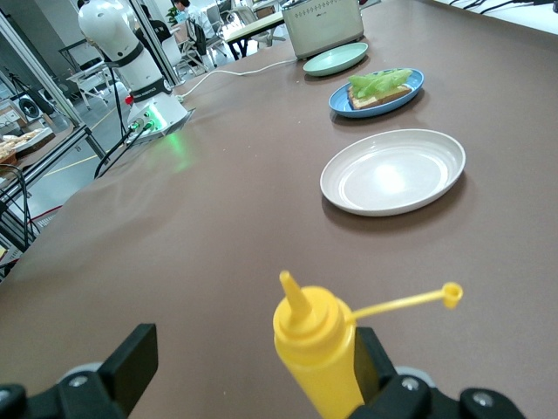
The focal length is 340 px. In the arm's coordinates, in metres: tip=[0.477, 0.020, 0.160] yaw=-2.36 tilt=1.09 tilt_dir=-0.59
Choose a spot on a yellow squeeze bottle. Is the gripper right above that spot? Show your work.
Yellow squeeze bottle: at (317, 348)
Where the gripper would land: (280, 362)
Offset right in the image ≈ 0.023 m
Offset up in the image ≈ -0.001 m
Image right, in the arm's axes = (cos(yaw), sin(yaw)) = (cos(-2.36), sin(-2.36)) = (-0.710, -0.704)
Image up, in the arm's axes = (-sin(yaw), cos(yaw)) = (0.704, -0.710)
Move = offset right × image right + offset up × image up = 0.023 × (-0.710, -0.704) + (-0.001) × (0.704, -0.710) = (-0.017, -0.015) m
Target = tip + move = (0.477, 0.020) + (-0.017, -0.015) = (0.460, 0.005) m
Length of the move = √((-0.017)² + (-0.015)²) = 0.023 m
Lined up (within 0.02 m)? 0.023 ≥ 0.02, so no
